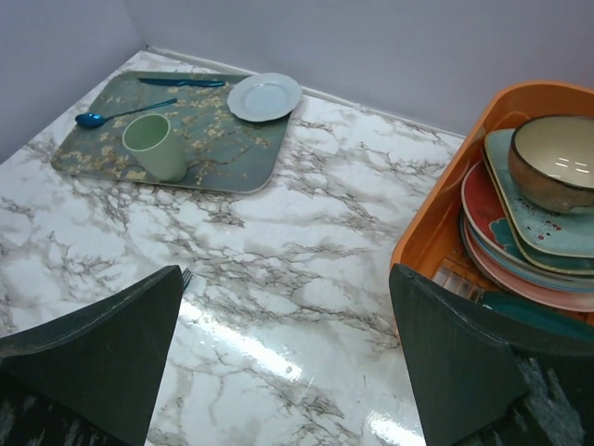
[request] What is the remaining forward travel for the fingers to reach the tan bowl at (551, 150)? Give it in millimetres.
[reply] The gripper's remaining advance to be level with the tan bowl at (551, 150) is 245 mm.
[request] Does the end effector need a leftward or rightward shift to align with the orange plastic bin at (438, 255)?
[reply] Compared with the jaws, the orange plastic bin at (438, 255) is off to the right.
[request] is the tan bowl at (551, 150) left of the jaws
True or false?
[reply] false
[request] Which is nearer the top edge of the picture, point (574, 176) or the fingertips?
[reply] Point (574, 176) is closer to the top edge than the fingertips.
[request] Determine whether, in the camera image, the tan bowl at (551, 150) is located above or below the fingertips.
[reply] The tan bowl at (551, 150) appears above the fingertips in the camera image.
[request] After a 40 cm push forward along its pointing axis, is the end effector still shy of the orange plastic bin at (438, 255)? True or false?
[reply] false
